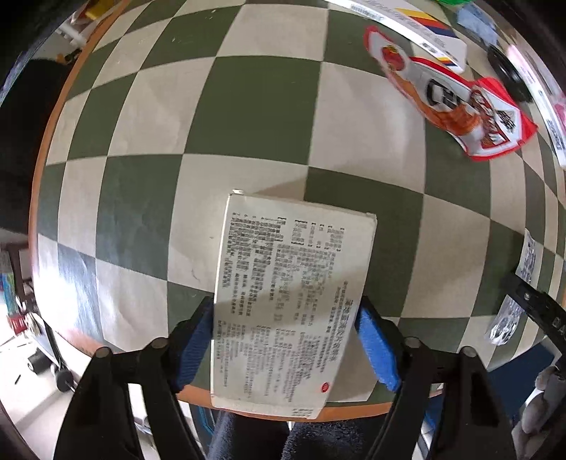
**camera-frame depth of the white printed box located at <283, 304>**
3.9 in

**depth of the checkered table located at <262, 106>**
5.5 in

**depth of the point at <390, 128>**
5.4 in

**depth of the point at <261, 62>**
5.3 in

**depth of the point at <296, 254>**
3.8 in

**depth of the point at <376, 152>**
5.6 in

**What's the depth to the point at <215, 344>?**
4.0 in

